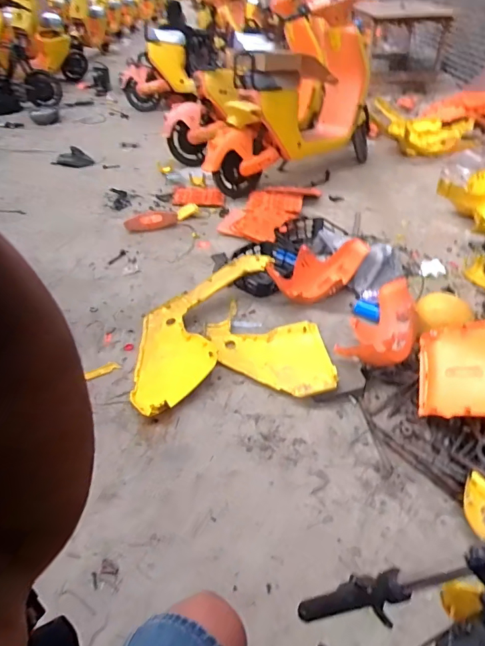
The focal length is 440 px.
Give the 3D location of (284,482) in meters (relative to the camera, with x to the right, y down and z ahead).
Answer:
(0.118, 0.442, 1.223)

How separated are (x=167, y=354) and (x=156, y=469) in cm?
42.3

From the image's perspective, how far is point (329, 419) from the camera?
4.540 feet

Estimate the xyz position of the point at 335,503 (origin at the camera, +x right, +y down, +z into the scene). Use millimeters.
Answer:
(248, 484, 1181)

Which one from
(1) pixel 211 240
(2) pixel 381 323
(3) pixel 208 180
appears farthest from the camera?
(3) pixel 208 180

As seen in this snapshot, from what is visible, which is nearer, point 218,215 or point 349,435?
point 349,435

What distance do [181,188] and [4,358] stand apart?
2858mm

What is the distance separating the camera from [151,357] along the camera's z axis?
153.6 cm

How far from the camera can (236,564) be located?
1.06m

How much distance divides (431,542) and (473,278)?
1.36m

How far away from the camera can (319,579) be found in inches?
40.66

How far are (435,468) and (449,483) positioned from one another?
0.06 m

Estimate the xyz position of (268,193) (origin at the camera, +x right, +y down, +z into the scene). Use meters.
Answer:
(0.156, -0.768, 2.607)

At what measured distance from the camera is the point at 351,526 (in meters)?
1.13

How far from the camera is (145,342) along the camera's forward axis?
62.88 inches

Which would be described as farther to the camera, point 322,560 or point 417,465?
point 417,465

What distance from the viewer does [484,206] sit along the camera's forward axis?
2.23 m

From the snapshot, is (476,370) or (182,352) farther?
(182,352)

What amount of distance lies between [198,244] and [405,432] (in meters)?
1.43

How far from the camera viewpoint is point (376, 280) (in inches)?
74.50

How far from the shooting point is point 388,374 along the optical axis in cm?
158.3

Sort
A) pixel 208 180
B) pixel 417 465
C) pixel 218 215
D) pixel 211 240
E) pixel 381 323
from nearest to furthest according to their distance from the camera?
1. pixel 417 465
2. pixel 381 323
3. pixel 211 240
4. pixel 218 215
5. pixel 208 180

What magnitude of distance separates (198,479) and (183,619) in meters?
0.67
